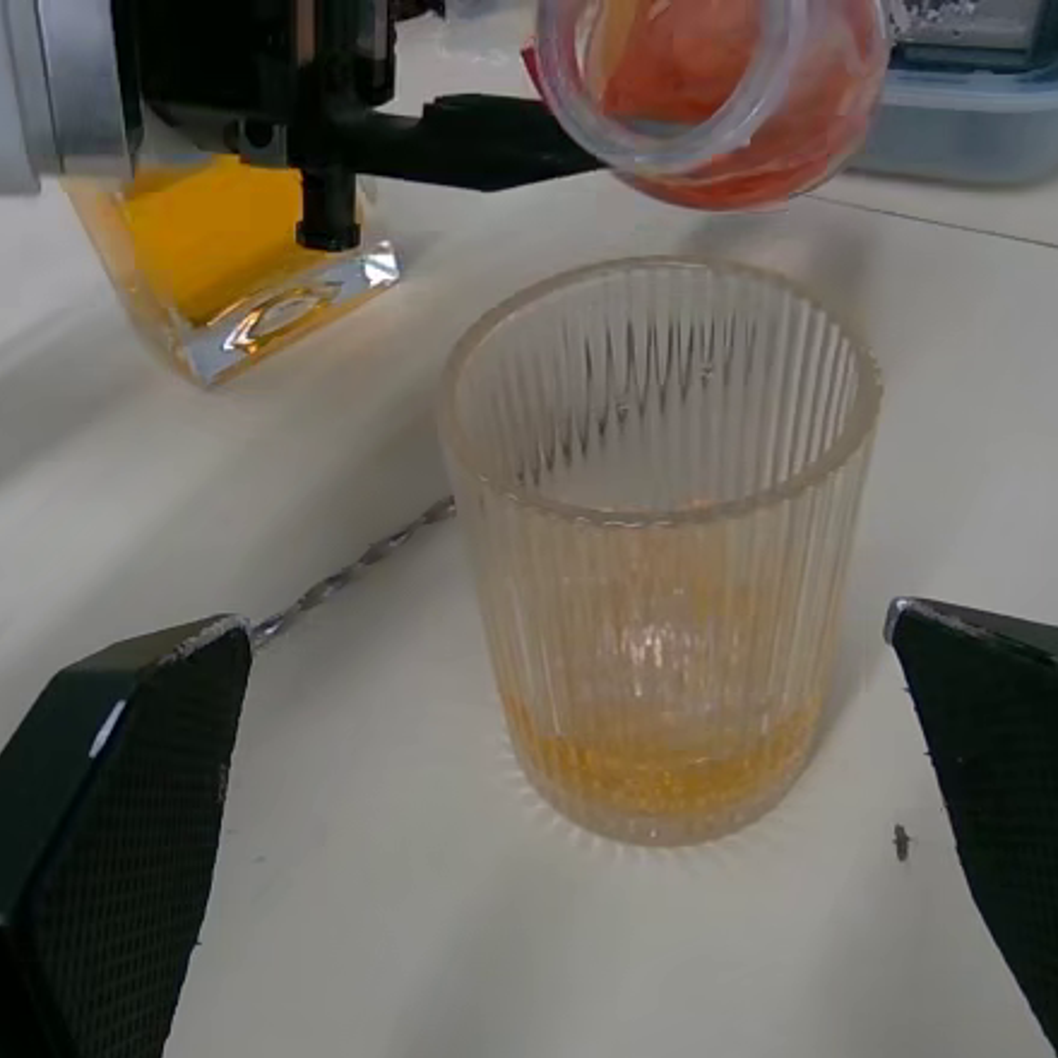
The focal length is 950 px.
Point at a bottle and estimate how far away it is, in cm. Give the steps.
Pixel: (717, 102)
Opposite edges: (549, 104), (874, 104)
Apparent size = 874 - 549 = 325 px
Physical size ≈ 7.1 cm
Depth = focal length × physical size / apparent size = 950 × 7.1 / 325 = 20.8 cm
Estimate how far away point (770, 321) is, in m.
0.163
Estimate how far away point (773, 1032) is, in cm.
16.6
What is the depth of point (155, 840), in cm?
7.4
